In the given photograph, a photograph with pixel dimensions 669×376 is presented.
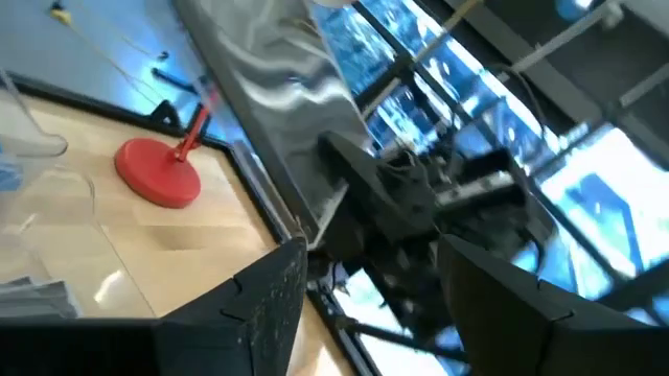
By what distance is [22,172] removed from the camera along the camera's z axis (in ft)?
1.34

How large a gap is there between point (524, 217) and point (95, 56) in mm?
2771

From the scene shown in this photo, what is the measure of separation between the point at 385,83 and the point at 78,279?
969mm

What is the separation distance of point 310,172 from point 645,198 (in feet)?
11.45

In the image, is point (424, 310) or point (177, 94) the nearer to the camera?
point (424, 310)

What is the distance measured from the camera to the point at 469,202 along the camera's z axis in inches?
8.66

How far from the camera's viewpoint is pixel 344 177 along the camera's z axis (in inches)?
8.10

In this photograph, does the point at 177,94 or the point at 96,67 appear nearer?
the point at 96,67

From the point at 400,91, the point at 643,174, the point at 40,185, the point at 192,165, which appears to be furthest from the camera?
the point at 643,174

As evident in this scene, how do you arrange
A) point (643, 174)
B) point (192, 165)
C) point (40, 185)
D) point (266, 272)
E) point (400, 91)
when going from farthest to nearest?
point (643, 174) > point (400, 91) > point (192, 165) > point (40, 185) > point (266, 272)

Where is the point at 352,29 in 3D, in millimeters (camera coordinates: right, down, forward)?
(162, -1730, 3601)

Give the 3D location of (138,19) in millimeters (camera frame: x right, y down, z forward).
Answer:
(-1836, -1589, 3086)

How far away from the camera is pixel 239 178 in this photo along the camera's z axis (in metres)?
0.84

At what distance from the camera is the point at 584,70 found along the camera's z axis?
111.75 inches

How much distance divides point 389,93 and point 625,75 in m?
2.75

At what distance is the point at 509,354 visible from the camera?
7.0 cm

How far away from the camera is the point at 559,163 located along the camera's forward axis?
2925mm

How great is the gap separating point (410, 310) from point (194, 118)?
0.52 meters

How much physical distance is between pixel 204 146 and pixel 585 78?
10.722ft

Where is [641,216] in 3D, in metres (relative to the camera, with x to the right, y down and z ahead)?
(2.425, 0.201, 2.671)

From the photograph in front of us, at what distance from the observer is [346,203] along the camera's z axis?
0.714 feet

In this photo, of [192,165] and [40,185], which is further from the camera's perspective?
[192,165]

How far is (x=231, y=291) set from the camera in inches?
2.67
